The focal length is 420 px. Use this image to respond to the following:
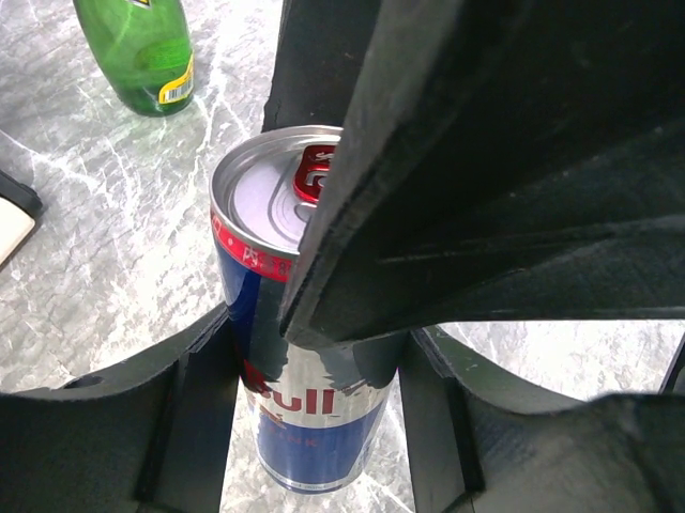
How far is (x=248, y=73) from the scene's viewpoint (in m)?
0.373

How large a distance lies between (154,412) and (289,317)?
0.029 m

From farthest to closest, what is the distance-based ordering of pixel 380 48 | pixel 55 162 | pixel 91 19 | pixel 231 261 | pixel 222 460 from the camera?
pixel 55 162 > pixel 91 19 > pixel 222 460 > pixel 231 261 > pixel 380 48

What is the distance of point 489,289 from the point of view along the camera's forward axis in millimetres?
63

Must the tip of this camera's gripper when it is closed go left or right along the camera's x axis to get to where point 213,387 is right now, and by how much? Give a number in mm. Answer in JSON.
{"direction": "left", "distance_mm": 26}

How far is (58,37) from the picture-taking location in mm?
356

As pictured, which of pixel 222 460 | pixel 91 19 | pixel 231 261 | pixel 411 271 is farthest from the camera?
pixel 91 19

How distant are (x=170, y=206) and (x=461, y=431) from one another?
28.5 cm

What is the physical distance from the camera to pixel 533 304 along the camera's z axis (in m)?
0.064

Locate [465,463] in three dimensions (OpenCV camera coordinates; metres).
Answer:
(0.021, 0.034, 0.069)

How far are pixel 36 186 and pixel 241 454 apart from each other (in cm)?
23.7

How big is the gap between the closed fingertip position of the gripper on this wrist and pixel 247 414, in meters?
0.142

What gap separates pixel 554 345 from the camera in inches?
12.10

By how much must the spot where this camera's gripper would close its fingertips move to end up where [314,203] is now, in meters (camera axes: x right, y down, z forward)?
(0.000, -0.030, -0.055)

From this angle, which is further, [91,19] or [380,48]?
[91,19]

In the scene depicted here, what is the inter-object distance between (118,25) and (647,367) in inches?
17.26

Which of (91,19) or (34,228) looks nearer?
(91,19)

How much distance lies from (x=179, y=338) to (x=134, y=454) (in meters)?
0.040

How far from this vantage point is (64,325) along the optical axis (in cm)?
26.2

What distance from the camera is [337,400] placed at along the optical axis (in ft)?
0.380

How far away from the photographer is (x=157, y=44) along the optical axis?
27.9 centimetres

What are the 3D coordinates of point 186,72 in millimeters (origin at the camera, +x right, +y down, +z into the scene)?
(-117, -143, 317)

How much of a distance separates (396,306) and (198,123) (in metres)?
0.323

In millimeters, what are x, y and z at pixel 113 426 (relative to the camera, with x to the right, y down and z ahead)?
(-33, 24, 60)

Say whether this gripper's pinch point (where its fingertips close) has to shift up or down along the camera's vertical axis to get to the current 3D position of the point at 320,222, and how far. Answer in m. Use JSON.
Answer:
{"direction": "up", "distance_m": 0.023}

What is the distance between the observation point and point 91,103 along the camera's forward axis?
0.334 metres

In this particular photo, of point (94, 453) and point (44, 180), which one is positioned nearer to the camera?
point (94, 453)
